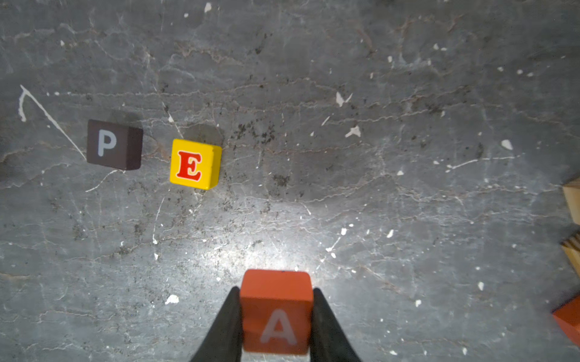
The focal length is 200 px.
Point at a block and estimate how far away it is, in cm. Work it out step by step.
Location: (113, 141)
Endpoints: (110, 166), (117, 124)
Size in the image = √((117 − 110)² + (166 − 124)²) = 43 px
Actual size ≈ 2.9 cm
Distance from the camera = focal length × actual size ÷ size in the image = 200 × 2.9 ÷ 43 = 13.5 cm
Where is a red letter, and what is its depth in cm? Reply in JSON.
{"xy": [188, 157], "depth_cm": 13.9}
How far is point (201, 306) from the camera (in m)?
0.17
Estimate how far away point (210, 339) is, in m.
0.06
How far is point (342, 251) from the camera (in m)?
0.16
